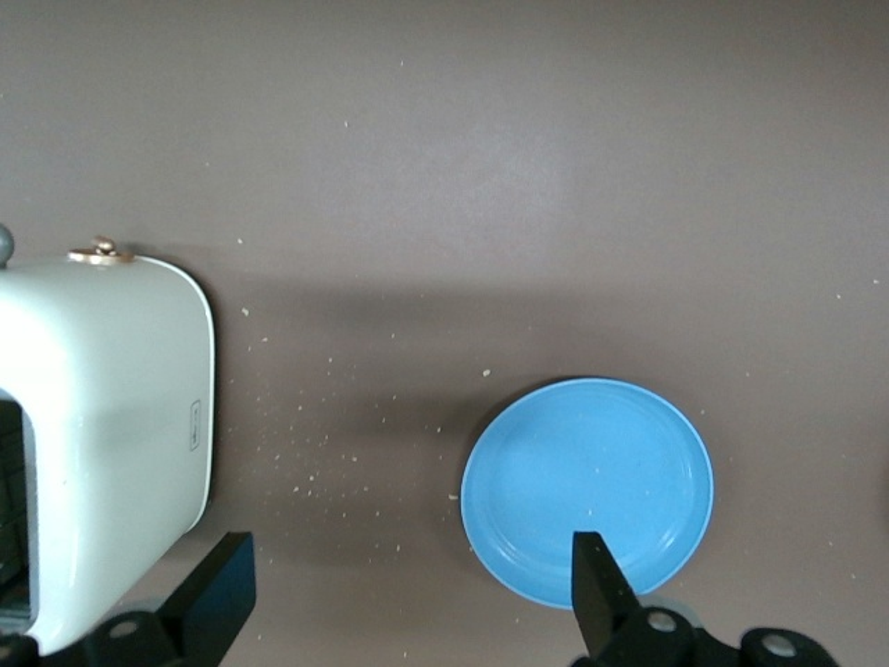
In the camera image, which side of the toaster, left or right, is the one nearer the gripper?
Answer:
right
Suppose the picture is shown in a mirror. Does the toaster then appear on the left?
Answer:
no
